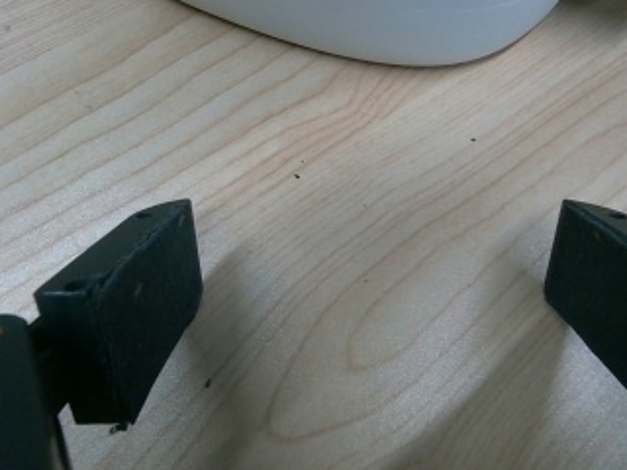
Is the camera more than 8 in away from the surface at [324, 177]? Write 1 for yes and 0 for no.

0

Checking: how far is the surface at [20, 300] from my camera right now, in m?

I'd estimate 0.103 m.

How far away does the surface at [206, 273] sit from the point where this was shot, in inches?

Somewhere near 4.1 in.

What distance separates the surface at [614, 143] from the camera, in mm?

112 mm, roughly.

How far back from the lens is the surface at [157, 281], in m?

Roughly 0.076 m.

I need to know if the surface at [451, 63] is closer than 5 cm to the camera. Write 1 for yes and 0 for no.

0

